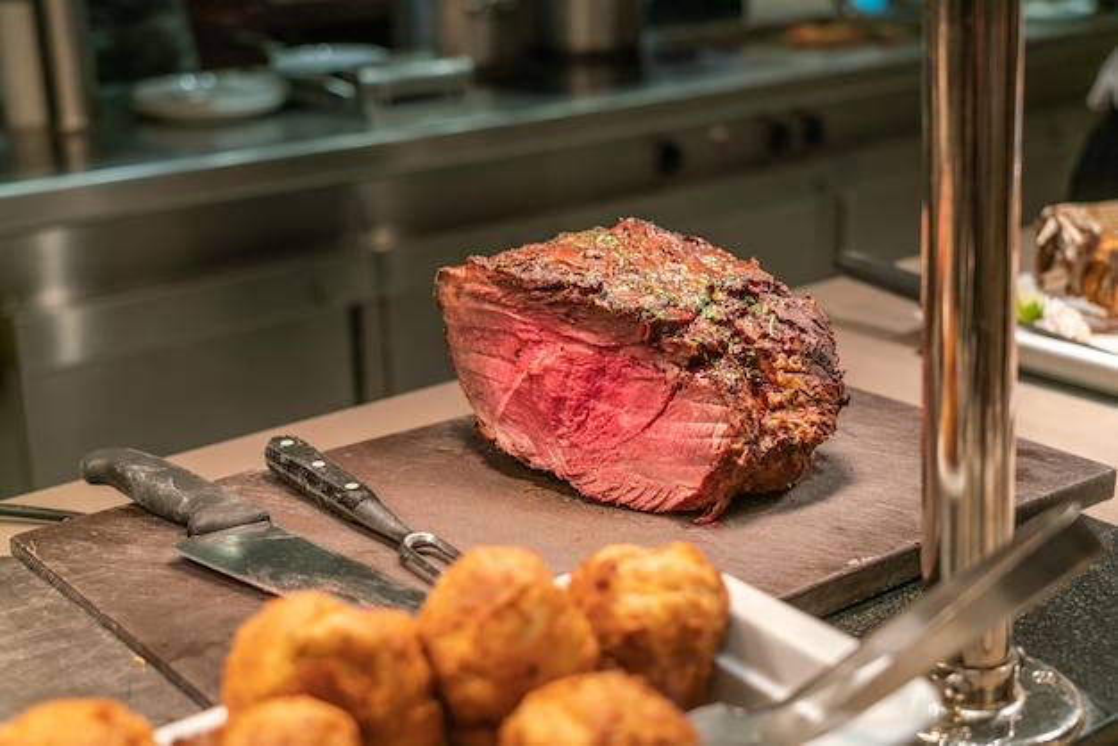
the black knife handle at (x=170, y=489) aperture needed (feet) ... 0.1
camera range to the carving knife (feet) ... 4.5
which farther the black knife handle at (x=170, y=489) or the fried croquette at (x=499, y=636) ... black knife handle
